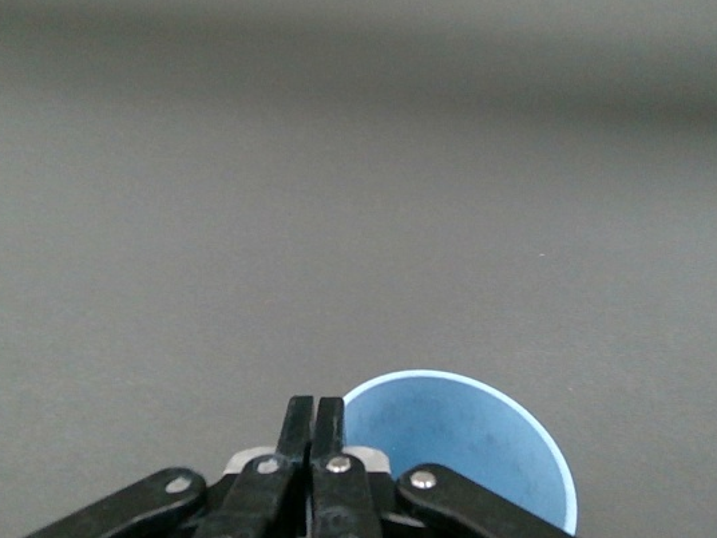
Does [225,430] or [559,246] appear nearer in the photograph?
[225,430]

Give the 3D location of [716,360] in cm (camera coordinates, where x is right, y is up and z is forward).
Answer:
(21.6, -5.5, 31.6)

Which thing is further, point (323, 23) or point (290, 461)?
point (323, 23)

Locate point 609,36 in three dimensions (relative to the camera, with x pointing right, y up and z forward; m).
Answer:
(0.217, 0.201, 0.443)

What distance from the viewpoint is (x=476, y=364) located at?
29.8 centimetres

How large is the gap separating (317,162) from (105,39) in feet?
0.631

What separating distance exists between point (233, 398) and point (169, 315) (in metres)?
0.061

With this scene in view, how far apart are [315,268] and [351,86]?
15.4 cm

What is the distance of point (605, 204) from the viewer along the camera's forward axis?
1.181 feet

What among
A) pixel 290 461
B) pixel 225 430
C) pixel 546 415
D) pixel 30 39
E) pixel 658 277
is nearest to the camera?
pixel 290 461

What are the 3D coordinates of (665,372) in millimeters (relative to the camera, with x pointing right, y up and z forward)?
(181, -61, 309)

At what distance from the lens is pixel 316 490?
0.107 meters

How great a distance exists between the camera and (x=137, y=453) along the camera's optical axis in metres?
0.257

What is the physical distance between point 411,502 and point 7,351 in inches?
10.07

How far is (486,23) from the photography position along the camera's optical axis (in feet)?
1.421

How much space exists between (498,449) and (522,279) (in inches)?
6.94

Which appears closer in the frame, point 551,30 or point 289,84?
point 289,84

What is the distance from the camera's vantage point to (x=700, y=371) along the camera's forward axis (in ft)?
1.022

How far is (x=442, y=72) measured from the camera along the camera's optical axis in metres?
0.401

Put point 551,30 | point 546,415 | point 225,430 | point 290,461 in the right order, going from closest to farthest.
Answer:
point 290,461 → point 225,430 → point 546,415 → point 551,30

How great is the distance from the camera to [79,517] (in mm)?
101

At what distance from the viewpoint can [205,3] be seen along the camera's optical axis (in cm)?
40.6

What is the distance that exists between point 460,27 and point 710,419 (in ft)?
1.100
